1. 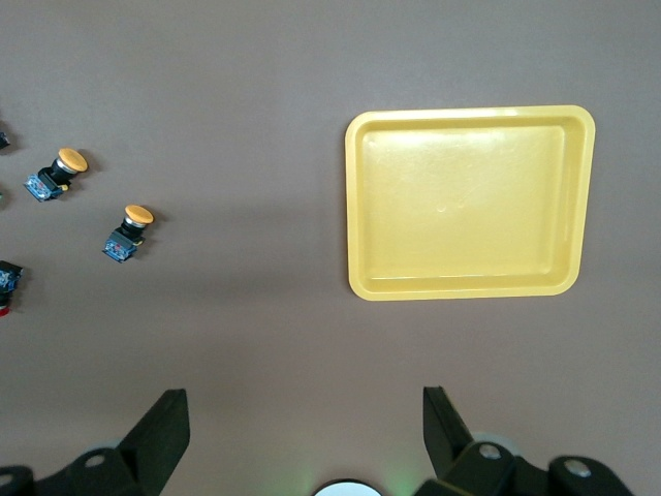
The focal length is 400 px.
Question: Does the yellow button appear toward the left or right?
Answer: Left.

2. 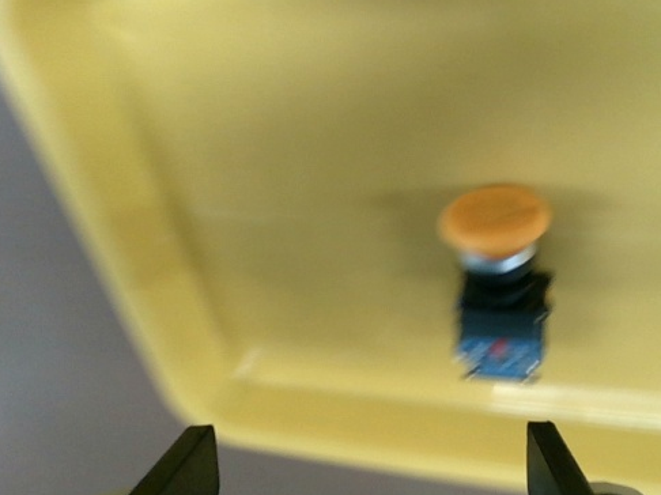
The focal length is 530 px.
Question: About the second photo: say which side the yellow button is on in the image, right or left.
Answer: Right.

